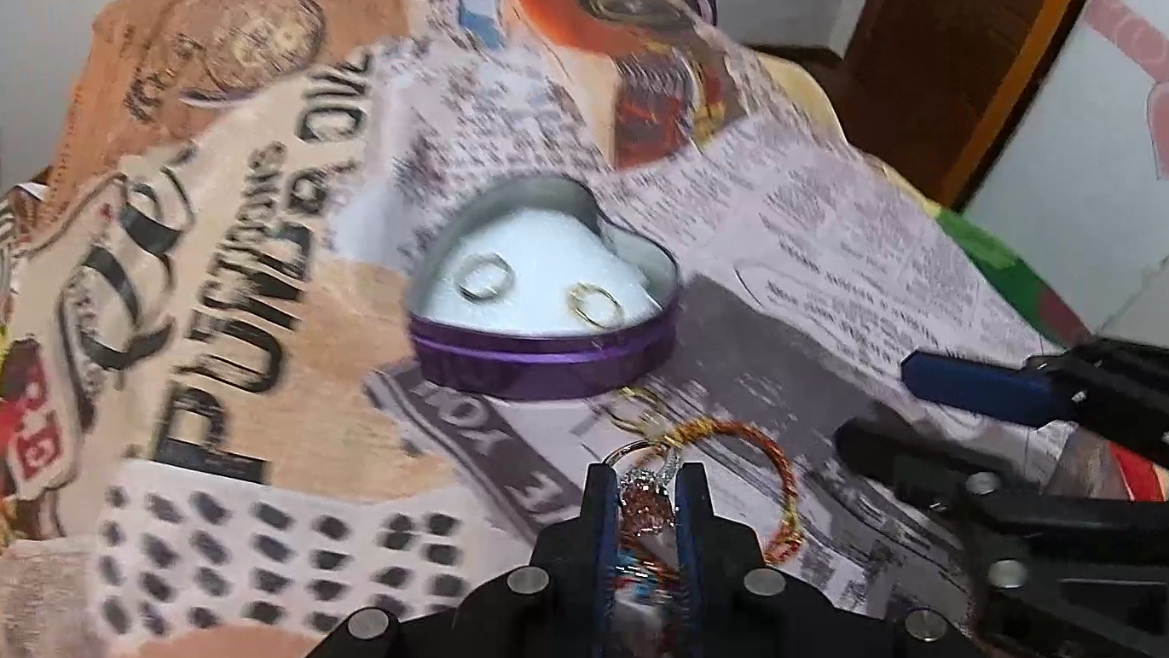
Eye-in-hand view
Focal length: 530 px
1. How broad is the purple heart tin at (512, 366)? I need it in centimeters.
9.9 cm
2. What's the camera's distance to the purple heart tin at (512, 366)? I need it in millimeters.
174 mm
